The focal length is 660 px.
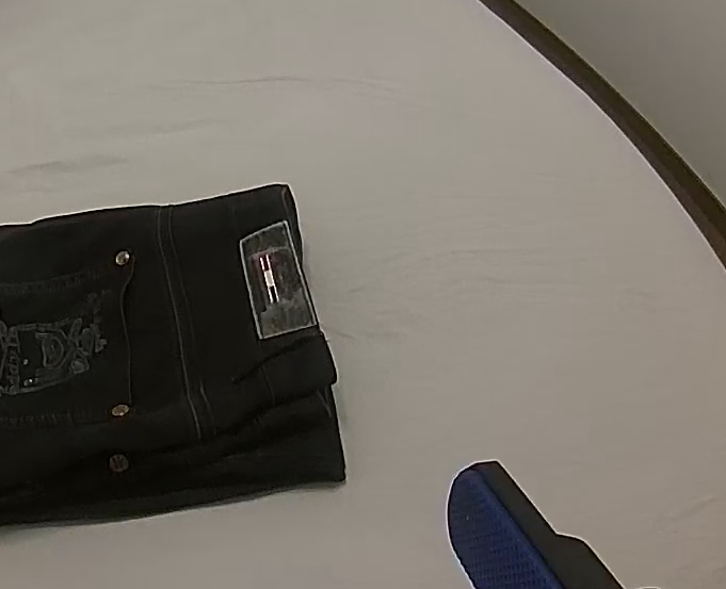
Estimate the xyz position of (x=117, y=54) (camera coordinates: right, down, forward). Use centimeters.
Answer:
(-30.9, -31.8, 78.6)

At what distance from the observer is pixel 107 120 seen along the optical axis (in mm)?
661

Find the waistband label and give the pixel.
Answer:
(279, 279)

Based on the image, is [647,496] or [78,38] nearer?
[647,496]

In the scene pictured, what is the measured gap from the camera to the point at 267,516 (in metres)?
0.354

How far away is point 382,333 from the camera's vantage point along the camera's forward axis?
0.450 metres

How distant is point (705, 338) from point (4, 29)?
105.3 cm

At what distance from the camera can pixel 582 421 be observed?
1.331ft

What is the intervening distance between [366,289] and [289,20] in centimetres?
51.6

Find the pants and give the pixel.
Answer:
(132, 355)

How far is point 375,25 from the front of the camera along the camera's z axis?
2.703 feet

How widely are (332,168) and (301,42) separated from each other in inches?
11.45

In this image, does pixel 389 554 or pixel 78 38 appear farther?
pixel 78 38

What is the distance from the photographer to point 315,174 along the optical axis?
1.898 ft

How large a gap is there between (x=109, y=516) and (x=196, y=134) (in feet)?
1.331

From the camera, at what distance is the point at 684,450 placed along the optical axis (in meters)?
0.391

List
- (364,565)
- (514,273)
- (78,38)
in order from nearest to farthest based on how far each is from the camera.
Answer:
(364,565), (514,273), (78,38)

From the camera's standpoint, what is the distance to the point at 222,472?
367mm

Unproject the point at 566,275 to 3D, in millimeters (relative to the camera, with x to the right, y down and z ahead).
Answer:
(158, -14, 493)
